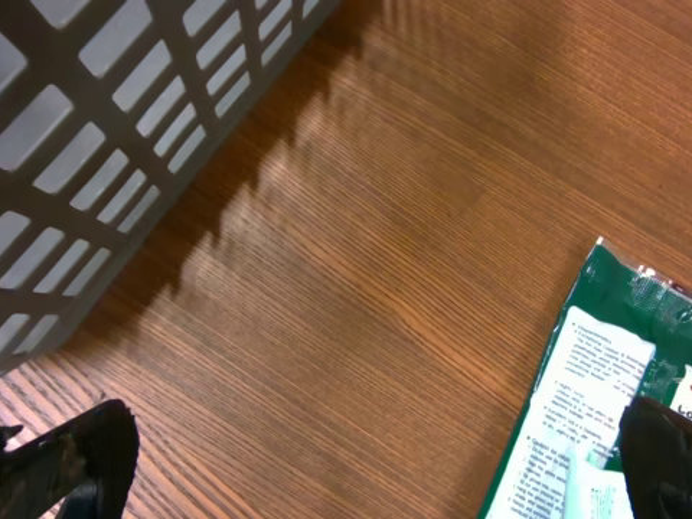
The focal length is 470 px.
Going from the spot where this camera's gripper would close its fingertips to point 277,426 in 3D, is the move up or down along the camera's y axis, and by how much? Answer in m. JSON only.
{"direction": "down", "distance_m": 0.057}

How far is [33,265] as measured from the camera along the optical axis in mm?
183

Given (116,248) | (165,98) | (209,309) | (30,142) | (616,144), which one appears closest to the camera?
(30,142)

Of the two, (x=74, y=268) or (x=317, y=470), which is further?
(x=317, y=470)

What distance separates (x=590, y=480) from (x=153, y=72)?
0.275 metres

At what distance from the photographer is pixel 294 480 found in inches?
9.88

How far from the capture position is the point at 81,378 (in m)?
0.264

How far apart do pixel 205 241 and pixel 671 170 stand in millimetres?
297

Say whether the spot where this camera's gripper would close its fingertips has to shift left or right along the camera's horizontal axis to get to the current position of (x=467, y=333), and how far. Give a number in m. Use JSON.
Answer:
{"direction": "right", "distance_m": 0.064}

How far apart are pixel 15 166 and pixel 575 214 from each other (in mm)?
277

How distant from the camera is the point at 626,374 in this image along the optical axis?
9.71 inches

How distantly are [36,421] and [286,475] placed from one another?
0.445 ft

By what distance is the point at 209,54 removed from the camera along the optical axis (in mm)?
199

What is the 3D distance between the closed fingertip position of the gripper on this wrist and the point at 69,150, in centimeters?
13.8

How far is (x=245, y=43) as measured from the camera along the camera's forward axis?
21.9 centimetres

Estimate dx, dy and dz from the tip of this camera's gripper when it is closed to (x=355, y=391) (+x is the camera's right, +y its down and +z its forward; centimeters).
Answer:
(-0.1, 3.9, 16.5)

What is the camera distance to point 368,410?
0.258 m

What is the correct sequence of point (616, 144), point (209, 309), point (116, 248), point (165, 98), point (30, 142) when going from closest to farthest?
point (30, 142), point (165, 98), point (116, 248), point (209, 309), point (616, 144)

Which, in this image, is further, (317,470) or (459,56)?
(459,56)

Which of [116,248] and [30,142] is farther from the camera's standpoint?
[116,248]

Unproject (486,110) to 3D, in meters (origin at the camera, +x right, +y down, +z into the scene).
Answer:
(0.091, -0.097, 0.297)

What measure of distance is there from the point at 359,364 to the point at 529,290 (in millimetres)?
110

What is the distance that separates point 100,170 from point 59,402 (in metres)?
0.149

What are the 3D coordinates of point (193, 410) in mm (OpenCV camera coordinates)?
(-82, 82, 259)

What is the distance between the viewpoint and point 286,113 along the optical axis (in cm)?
29.7

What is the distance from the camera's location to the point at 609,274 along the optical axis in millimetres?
266

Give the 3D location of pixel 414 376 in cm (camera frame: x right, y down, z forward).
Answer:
(3.9, 6.6, 26.2)
